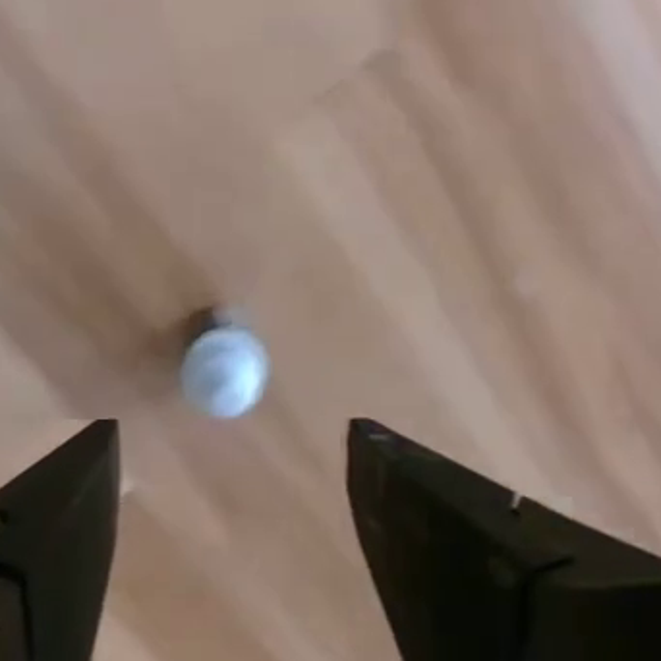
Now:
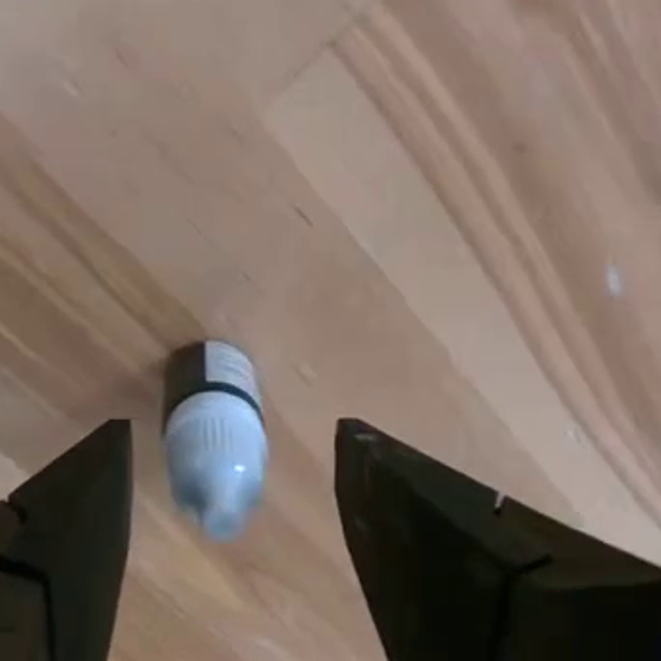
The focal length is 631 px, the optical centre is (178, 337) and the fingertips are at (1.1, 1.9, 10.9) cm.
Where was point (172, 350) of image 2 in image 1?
[190, 312]
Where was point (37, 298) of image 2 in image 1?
[94, 269]
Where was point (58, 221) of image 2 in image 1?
[119, 209]
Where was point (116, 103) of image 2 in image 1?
[176, 127]
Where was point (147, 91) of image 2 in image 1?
[199, 120]
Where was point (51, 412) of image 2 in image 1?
[89, 354]
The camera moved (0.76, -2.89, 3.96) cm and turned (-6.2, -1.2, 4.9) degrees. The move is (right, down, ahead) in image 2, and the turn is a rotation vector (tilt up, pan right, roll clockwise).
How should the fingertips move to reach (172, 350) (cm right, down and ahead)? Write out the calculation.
In image 1: (190, 312)
Lens distortion: small
Corrected for the turn = (190, 312) rotated by (6.2, 1.2, -4.9) degrees = (198, 242)
Shift in y = 242 − 350 = -108 px
Pixels from centre = 242 − 337 = -95 px
Depth = (focal length × move down − pixels from centre × move ahead) ÷ shift = (631 × (-2.89) − (-95) × 3.96) ÷ (-108) = (-1823.59 − (-376.2)) ÷ (-108) = -1447.39 ÷ (-108) = 13.4 cm
Right of the camera = (x − centre x) × depth ÷ focal length = (172 − 178) × 13.4 ÷ 631 = -0.1 cm
Down from the camera = (y − centre y) × depth ÷ focal length = (350 − 337) × 13.4 ÷ 631 = 0.3 cm
Offset = (right, down, depth) − fingertips = (-0.1, 0.3, 13.4) − (1.1, 1.9, 10.9) = (-1.2, -1.6, 2.5) cm
Is that point where the fingertips would close? no
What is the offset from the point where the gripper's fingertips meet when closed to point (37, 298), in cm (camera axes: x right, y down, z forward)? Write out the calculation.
In image 1: (94, 269)
Lens distortion: small
Corrected for the turn = (94, 269) rotated by (6.2, 1.2, -4.9) degrees = (98, 206)
Shift in y = 206 − 298 = -92 px
Pixels from centre = 206 − 337 = -131 px
Depth = (focal length × move down − pixels from centre × move ahead) ÷ shift = (631 × (-2.89) − (-131) × 3.96) ÷ (-92) = (-1823.59 − (-518.76)) ÷ (-92) = -1304.83 ÷ (-92) = 14.2 cm
Right of the camera = (x − centre x) × depth ÷ focal length = (37 − 178) × 14.2 ÷ 631 = -3.2 cm
Down from the camera = (y − centre y) × depth ÷ focal length = (298 − 337) × 14.2 ÷ 631 = -0.9 cm
Offset = (right, down, depth) − fingertips = (-3.2, -0.9, 14.2) − (1.1, 1.9, 10.9) = (-4.3, -2.8, 3.3) cm
Is that point where the fingertips would close? no
